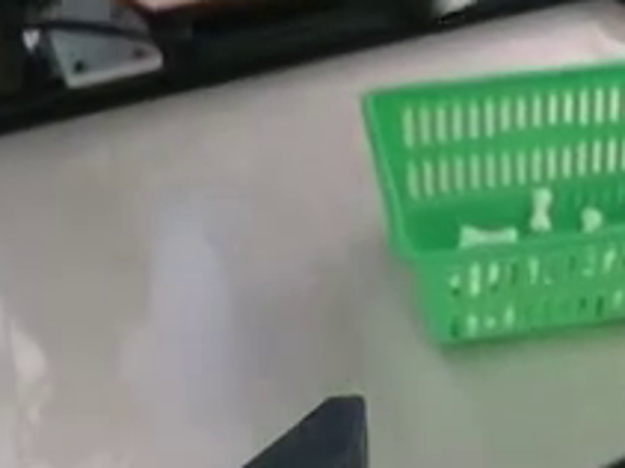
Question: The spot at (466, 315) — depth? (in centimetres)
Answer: Somewhere near 35.0 cm.

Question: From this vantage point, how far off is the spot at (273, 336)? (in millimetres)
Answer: The spot at (273, 336) sits about 379 mm away.

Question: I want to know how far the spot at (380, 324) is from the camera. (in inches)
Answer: Roughly 14.9 in from the viewpoint.

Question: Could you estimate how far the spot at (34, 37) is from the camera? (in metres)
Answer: The spot at (34, 37) sits about 0.521 m away.

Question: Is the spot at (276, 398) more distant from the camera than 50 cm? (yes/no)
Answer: no

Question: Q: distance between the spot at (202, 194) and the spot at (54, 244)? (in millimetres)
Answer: Looks like 69 mm.

